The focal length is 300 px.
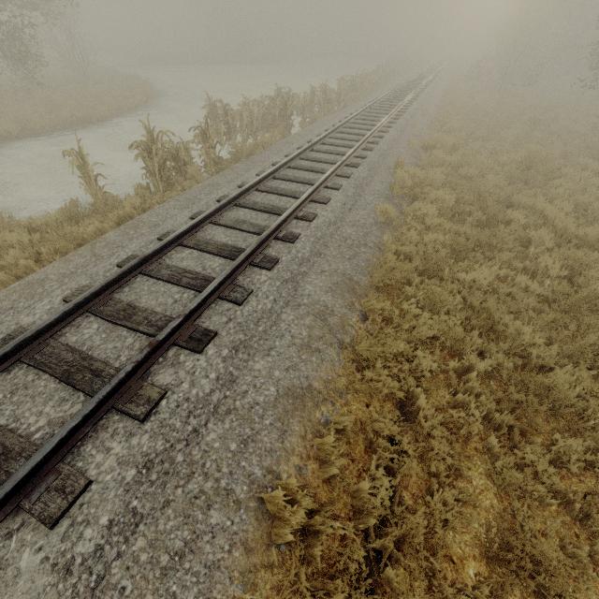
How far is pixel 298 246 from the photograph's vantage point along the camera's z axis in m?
5.85

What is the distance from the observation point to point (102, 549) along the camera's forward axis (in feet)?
8.08

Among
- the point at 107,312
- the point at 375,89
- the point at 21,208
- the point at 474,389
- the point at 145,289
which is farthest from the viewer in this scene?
the point at 375,89

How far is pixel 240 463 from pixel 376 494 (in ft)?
4.91

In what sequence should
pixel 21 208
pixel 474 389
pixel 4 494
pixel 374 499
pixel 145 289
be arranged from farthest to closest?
pixel 21 208 → pixel 145 289 → pixel 474 389 → pixel 374 499 → pixel 4 494

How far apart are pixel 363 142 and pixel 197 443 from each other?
37.6 ft

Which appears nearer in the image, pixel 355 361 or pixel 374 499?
pixel 374 499

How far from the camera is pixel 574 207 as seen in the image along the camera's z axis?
8.43m

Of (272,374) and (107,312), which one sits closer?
(272,374)

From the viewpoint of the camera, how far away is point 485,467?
323 cm

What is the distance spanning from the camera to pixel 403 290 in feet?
17.6

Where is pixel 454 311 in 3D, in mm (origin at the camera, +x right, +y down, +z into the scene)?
(2713, 205, 5246)

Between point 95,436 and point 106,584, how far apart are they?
1229 mm

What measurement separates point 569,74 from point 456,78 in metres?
15.2

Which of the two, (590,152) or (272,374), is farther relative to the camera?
(590,152)

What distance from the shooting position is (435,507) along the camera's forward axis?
2.96 metres

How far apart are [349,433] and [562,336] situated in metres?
3.84

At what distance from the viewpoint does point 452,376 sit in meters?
4.18

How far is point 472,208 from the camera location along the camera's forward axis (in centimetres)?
819

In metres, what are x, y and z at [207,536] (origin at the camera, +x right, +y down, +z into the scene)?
(-0.80, 2.05, 2.59)

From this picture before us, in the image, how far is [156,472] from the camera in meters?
2.90

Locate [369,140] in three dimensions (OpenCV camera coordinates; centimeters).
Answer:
(269, -613, 1157)
